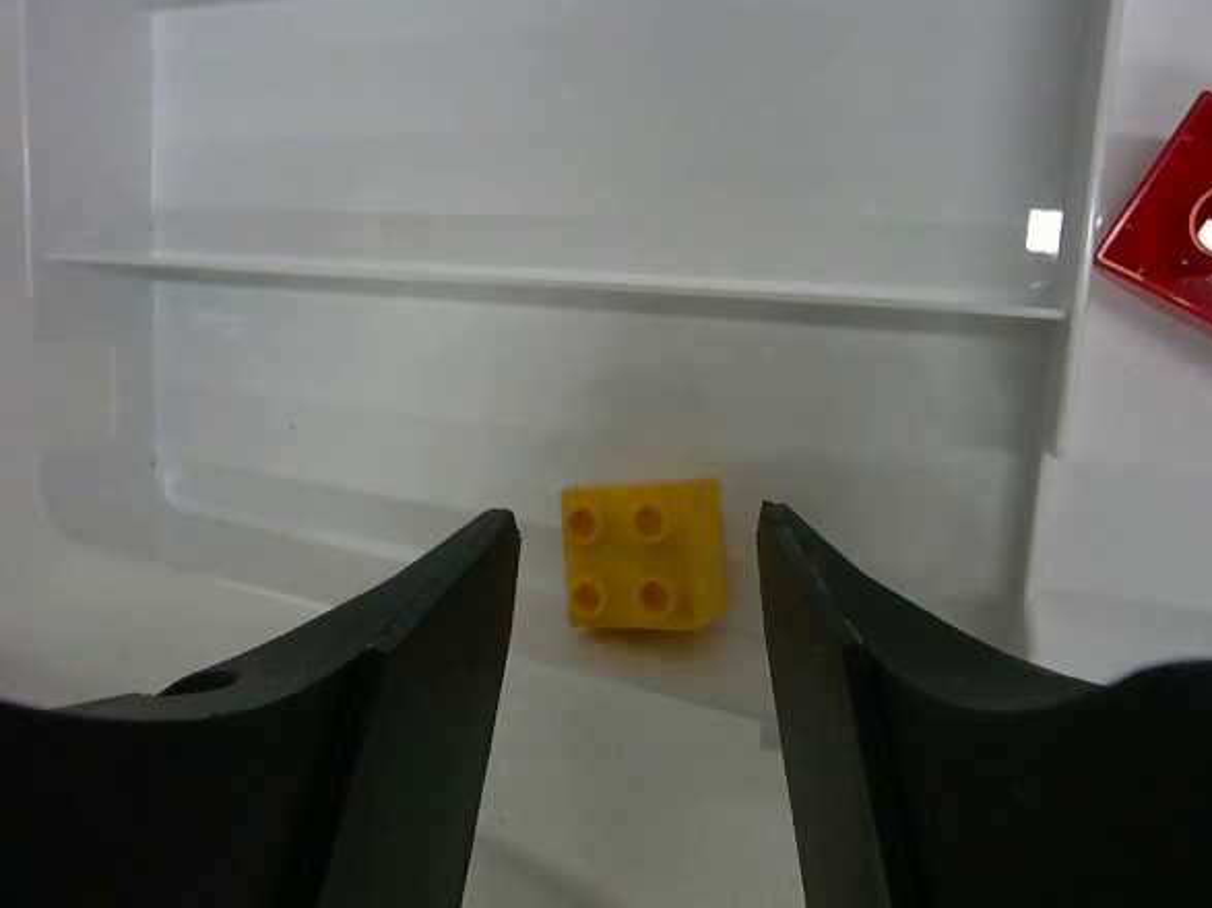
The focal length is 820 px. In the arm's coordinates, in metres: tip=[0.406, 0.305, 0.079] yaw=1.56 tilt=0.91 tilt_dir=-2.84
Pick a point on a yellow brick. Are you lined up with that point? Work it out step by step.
Yellow brick: pixel (645, 552)
Spot straight below the gripper: (686, 504)
Error right in the picture ≈ -0.010 m
Error up in the picture ≈ -0.011 m
Picture right, in the arm's axes = (cos(yaw), sin(yaw)) = (cos(1.56), sin(1.56)) = (0.011, 1.000)
Picture up, in the arm's axes = (-sin(yaw), cos(yaw)) = (-1.000, 0.011)
Move = error right · picture right + error up · picture up = -0.010 · (0.011, 1.000) + (-0.011) · (-1.000, 0.011) = (0.011, -0.010) m
Target = tip + move = (0.406, 0.305) + (0.011, -0.010) = (0.417, 0.295) m
Length of the move = √(0.011² + (-0.010)²) = 0.015 m
Lined up (within 0.02 m)? 0.015 < 0.02, so yes
